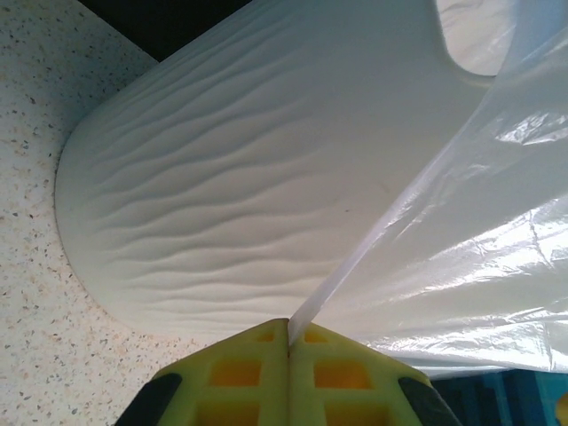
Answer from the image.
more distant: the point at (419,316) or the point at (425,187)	The point at (419,316)
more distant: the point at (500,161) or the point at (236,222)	The point at (236,222)
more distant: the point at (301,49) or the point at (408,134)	The point at (301,49)
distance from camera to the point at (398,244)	12.5 centimeters
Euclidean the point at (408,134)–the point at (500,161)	2.9 centimeters
